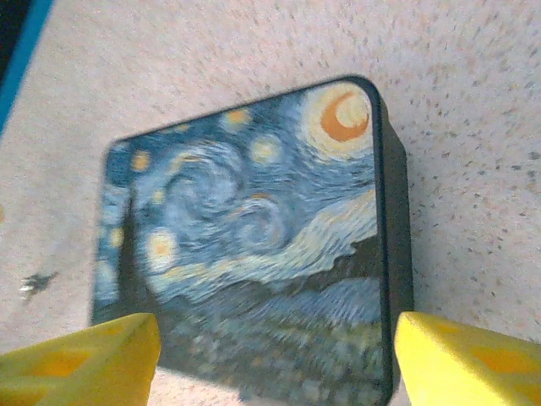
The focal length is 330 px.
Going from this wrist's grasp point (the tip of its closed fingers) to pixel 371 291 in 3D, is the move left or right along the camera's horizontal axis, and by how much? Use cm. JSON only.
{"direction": "right", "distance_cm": 3.3}

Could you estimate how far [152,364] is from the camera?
3.52 inches

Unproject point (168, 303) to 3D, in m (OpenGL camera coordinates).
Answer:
(-0.051, -0.048, -0.164)

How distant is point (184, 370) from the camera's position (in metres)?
0.154

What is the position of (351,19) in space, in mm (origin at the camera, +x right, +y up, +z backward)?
(53, 125, -220)

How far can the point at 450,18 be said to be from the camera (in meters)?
0.186

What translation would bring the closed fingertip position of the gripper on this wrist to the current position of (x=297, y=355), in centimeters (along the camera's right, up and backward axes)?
(0.8, -2.2, -3.3)

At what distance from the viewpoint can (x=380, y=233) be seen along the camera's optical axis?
0.382 ft

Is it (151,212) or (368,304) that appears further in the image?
(151,212)

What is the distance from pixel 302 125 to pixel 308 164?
17 millimetres

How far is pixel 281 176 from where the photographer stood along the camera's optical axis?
0.141 meters

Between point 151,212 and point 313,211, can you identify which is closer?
point 313,211

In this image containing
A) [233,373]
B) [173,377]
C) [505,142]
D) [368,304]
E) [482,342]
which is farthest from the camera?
[173,377]

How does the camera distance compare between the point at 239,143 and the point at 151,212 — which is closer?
the point at 239,143

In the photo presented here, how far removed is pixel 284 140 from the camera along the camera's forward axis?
14.2 centimetres

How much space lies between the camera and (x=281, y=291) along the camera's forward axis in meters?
0.133

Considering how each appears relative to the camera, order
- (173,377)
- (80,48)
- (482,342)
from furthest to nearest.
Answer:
(80,48) → (173,377) → (482,342)

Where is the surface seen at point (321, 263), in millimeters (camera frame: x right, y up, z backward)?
(19, -22, -126)

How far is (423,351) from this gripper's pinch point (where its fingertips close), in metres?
0.038

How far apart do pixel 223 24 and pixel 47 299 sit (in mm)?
342

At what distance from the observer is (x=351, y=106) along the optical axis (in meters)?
0.129

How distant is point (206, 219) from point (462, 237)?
0.425 feet

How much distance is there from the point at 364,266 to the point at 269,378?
0.059 metres

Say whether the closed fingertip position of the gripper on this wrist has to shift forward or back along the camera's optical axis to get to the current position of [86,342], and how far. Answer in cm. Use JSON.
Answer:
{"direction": "back", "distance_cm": 2.0}

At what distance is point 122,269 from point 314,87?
0.142 m

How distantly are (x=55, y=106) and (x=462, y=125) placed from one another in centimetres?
46.2

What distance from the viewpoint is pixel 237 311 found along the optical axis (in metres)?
0.143
